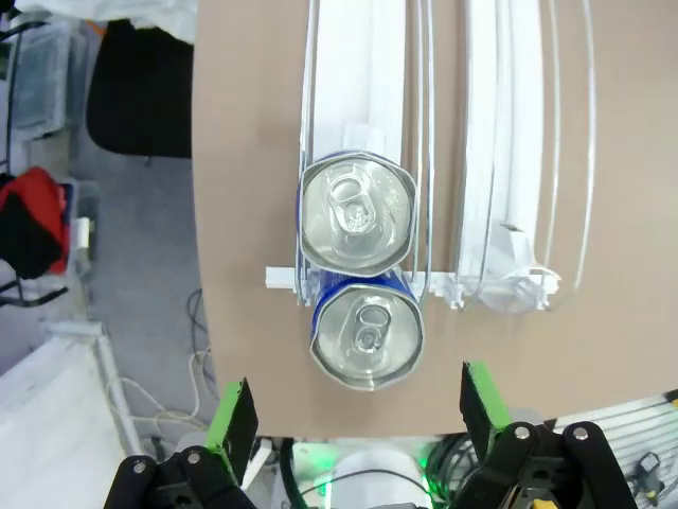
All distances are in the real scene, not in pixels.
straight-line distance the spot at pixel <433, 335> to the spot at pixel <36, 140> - 159.0 centimeters
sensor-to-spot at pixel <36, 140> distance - 107.4 centimeters
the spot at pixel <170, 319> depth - 128.1 centimeters
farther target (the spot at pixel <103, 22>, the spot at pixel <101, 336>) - the spot at pixel <101, 336>
